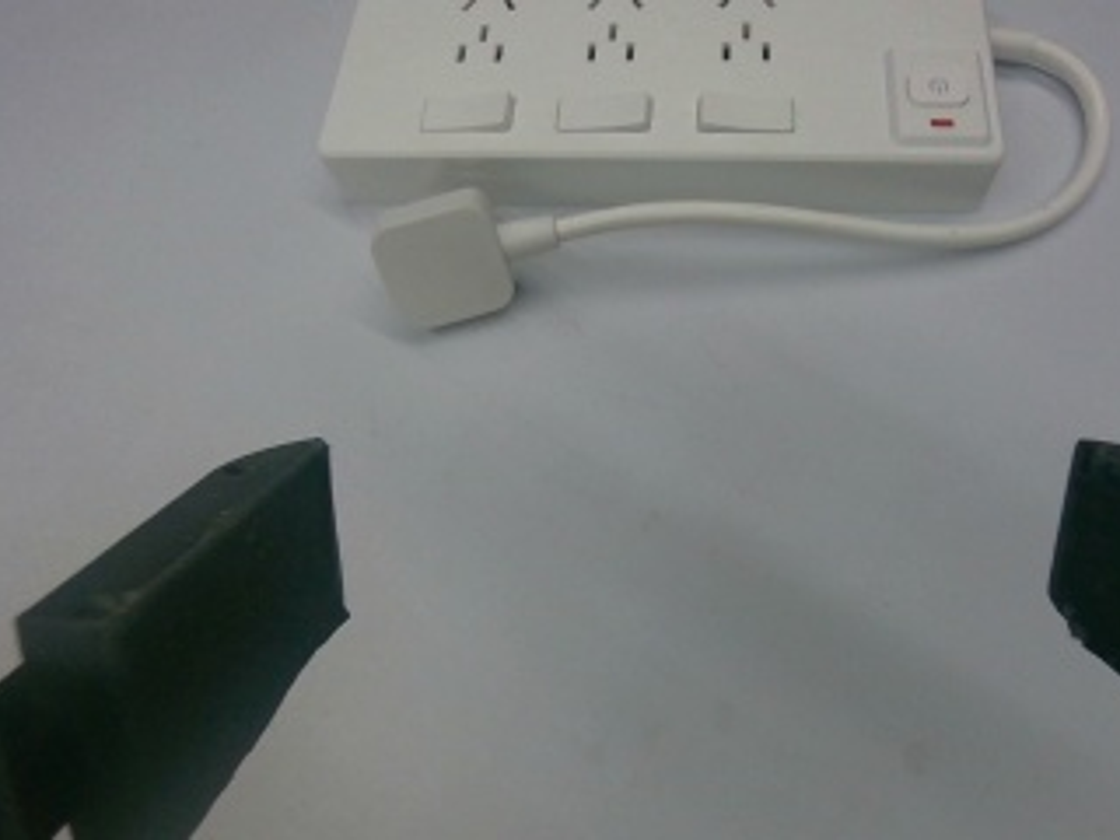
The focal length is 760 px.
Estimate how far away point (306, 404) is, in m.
0.236
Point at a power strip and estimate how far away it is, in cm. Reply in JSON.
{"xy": [554, 103], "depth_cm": 24.1}
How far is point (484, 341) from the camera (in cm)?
23.9
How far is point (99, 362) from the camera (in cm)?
24.8
